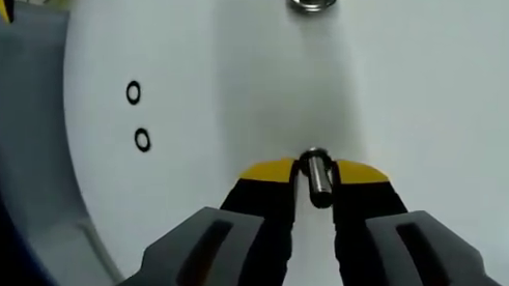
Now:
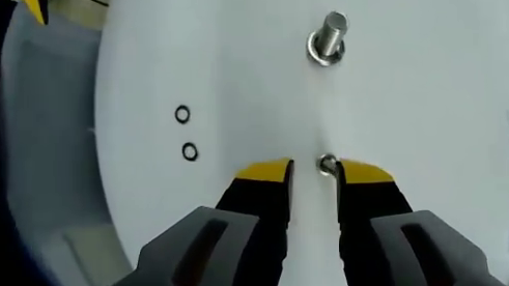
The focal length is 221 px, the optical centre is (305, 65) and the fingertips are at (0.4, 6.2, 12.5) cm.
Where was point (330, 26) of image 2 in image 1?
out of view
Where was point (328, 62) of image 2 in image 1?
[316, 7]
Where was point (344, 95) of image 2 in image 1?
[341, 58]
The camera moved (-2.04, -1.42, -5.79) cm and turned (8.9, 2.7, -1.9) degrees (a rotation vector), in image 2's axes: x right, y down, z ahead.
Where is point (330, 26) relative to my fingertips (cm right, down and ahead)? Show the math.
In image 1: out of view, so can't triangulate
Estimated depth ~ 16.0 cm
Right of the camera = (x - centre x) * depth / focal length = (330 - 305) * 16.0 / 221 = 1.8 cm
Down from the camera = (y - centre y) * depth / focal length = (26 - 65) * 16.0 / 221 = -2.8 cm
From the fingertips = (right, down, depth) - fingertips = (1.8, -2.8, 16.0) - (0.4, 6.2, 12.5) = (1.4, -9.0, 3.5) cm
Between the fingers? no
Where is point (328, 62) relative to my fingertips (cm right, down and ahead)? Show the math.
In image 1: (316, 7)
Lens distortion: small
With the camera's turn undone = (316, 7) rotated by (-8.9, -2.7, 1.9) degrees = (307, 43)
Parallax in x = 307 - 328 = -21 px
Pixels from centre = 307 - 305 = 2 px
Depth = (focal length * move right - pixels from centre * move ahead) / parallax = (221 * (-2.04) - 2 * (-5.79)) / (-21) = (-450.84 - (-11.58)) / (-21) = -439.26 / (-21) = 20.9 cm
Right of the camera = (x - centre x) * depth / focal length = (328 - 305) * 20.9 / 221 = 2.2 cm
Down from the camera = (y - centre y) * depth / focal length = (62 - 65) * 20.9 / 221 = -0.3 cm
From the fingertips = (right, down, depth) - fingertips = (2.2, -0.3, 20.9) - (0.4, 6.2, 12.5) = (1.8, -6.5, 8.4) cm
Between the fingers? no
